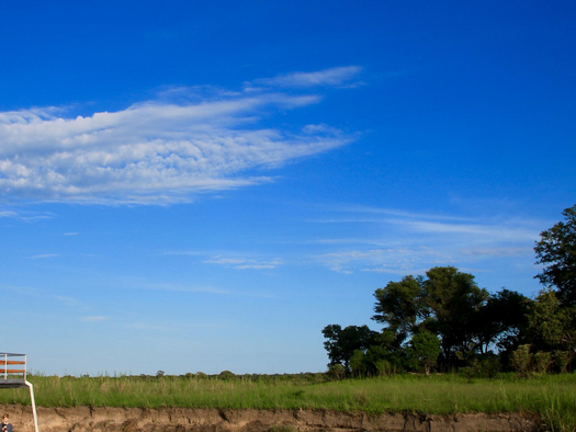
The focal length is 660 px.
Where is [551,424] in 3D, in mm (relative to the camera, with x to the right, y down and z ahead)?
(9365, 7507, 24416)

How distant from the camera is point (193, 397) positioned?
2844 cm

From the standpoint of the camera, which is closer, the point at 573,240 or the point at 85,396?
the point at 85,396

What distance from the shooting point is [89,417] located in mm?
27784

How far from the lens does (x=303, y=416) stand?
26741mm

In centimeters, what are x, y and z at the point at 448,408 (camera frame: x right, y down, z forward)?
(614, 746, 2600)

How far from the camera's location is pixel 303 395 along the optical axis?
95.6 ft

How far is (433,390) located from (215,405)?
9.82 m

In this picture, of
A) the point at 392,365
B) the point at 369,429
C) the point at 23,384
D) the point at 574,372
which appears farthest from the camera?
the point at 392,365

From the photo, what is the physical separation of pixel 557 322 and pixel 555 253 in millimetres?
7851

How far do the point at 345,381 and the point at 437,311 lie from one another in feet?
56.8

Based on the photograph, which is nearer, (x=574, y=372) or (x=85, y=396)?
(x=85, y=396)

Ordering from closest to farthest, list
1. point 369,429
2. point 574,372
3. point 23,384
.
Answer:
point 23,384 < point 369,429 < point 574,372

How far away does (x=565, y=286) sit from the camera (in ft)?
158

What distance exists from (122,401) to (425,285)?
32346 millimetres

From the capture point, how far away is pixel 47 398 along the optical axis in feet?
92.9

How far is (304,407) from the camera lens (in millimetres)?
27116

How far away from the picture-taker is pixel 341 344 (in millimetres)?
57187

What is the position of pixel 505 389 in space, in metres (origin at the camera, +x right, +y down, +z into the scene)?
(9.30, 7.53, 29.28)

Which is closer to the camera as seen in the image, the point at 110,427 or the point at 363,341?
the point at 110,427

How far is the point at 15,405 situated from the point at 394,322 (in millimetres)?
33197

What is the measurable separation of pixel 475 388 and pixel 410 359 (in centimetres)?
1735

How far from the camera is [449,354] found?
54.9 meters
